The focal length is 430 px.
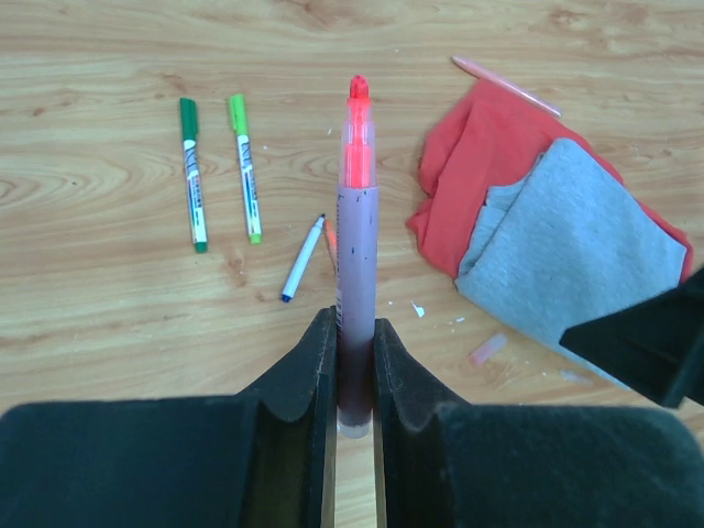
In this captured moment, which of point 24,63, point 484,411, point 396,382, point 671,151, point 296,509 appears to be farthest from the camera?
point 671,151

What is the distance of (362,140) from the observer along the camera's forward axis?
102 millimetres

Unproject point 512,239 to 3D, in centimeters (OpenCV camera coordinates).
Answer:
(14.1, -2.6, 39.4)

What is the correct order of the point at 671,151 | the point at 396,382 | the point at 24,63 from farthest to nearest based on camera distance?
the point at 671,151 → the point at 24,63 → the point at 396,382

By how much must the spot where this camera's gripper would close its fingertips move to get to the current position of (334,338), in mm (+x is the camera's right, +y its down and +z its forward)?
(-6, 1, -30)

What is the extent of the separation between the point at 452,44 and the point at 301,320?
0.34 m

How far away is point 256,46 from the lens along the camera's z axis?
415mm

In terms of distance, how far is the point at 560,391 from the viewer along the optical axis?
0.42 metres

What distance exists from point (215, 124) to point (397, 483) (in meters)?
0.39

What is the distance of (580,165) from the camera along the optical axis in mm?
426

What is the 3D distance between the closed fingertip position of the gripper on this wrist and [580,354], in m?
0.19

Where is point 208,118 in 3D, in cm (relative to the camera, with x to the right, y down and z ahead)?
(-13.7, -13.6, 39.0)

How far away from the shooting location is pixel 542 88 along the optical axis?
49.0cm

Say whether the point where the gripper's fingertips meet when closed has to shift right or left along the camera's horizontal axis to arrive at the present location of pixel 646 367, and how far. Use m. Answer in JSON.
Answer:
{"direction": "right", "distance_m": 0.163}

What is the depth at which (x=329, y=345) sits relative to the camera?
112 millimetres

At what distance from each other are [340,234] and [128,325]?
0.29 metres

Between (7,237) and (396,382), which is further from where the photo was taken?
(7,237)

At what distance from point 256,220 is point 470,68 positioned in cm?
28.9

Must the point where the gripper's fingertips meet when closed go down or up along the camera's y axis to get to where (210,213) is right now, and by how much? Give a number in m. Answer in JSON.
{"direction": "up", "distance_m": 0.065}

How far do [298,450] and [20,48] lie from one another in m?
0.47

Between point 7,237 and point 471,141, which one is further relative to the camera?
point 471,141

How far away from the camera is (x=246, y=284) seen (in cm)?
36.7

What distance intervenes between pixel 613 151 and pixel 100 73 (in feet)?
1.77

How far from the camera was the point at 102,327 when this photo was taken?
0.33 m

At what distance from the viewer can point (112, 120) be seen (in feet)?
1.21

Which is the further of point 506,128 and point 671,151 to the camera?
point 671,151

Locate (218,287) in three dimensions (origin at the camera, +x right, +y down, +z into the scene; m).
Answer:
(-0.118, 0.017, 0.361)
